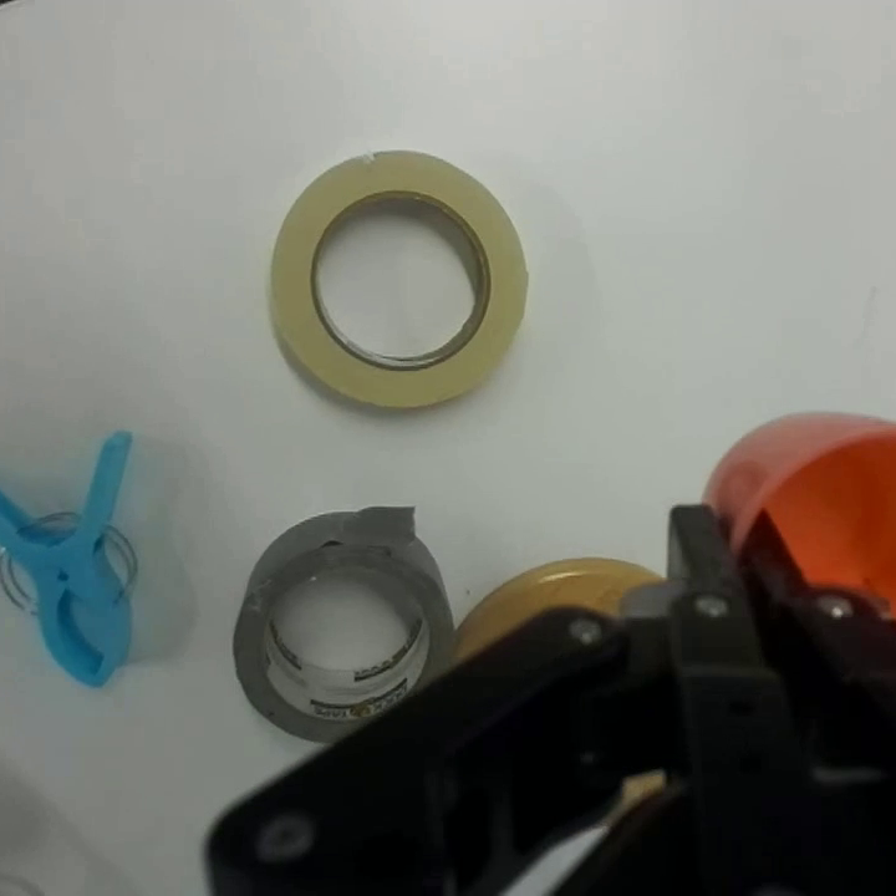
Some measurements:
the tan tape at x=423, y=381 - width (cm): 11.6
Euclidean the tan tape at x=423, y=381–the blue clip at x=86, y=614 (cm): 19.7
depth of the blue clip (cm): 43.9
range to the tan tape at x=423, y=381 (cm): 43.6
